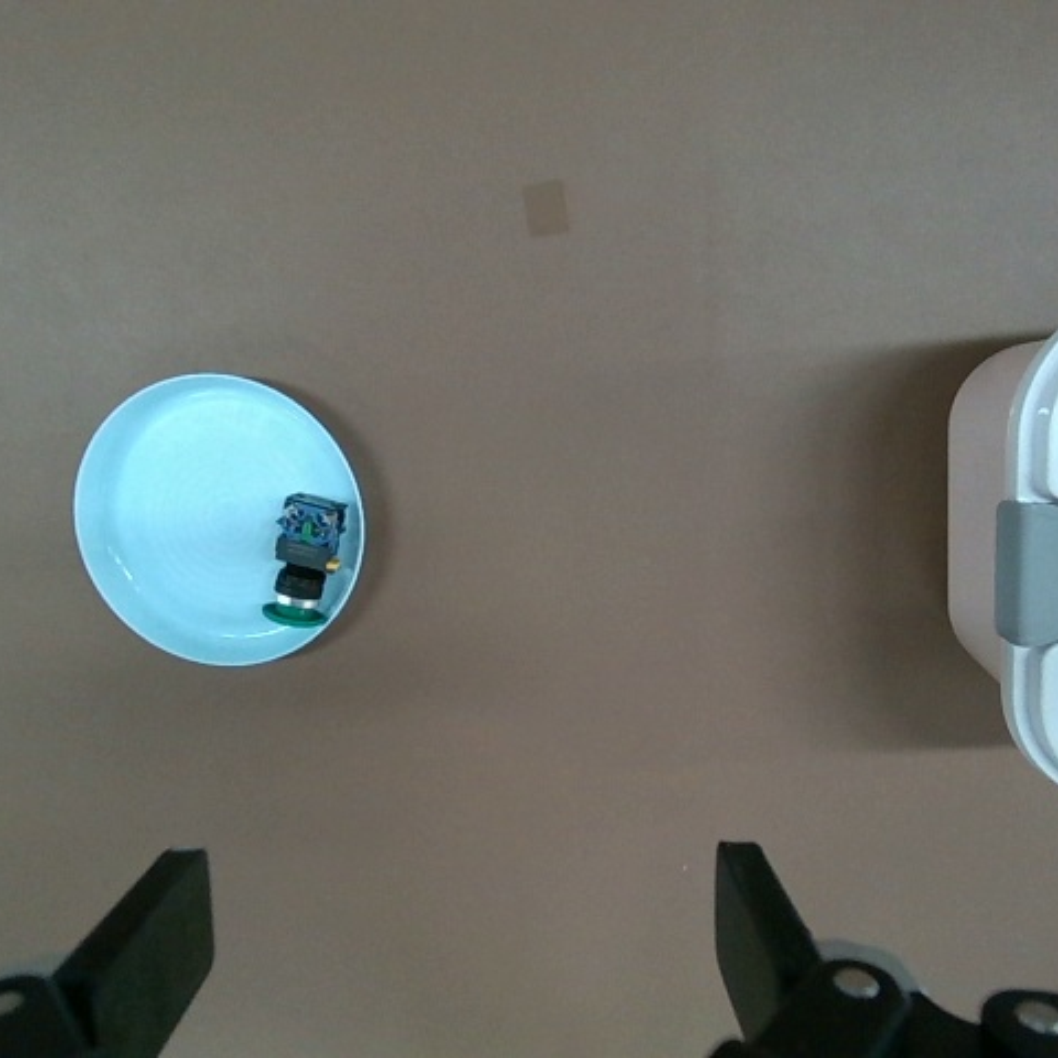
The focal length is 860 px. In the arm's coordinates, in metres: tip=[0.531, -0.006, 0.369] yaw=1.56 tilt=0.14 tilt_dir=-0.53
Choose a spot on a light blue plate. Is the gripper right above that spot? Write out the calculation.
Light blue plate: at (195, 461)
Spot straight below the gripper: (548, 512)
Error right in the picture ≈ -0.223 m
Error up in the picture ≈ 0.034 m
Picture right, in the arm's axes = (cos(yaw), sin(yaw)) = (cos(1.56), sin(1.56)) = (0.011, 1.000)
Picture up, in the arm's axes = (-sin(yaw), cos(yaw)) = (-1.000, 0.011)
Move = error right * picture right + error up * picture up = -0.223 * (0.011, 1.000) + 0.034 * (-1.000, 0.011) = (-0.036, -0.223) m
Target = tip + move = (0.531, -0.006) + (-0.036, -0.223) = (0.495, -0.229) m
Distance to move = sqrt((-0.036)^2 + (-0.223)^2) = 0.226 m
Lined up (within 0.02 m)? 0.226 >= 0.02, so no
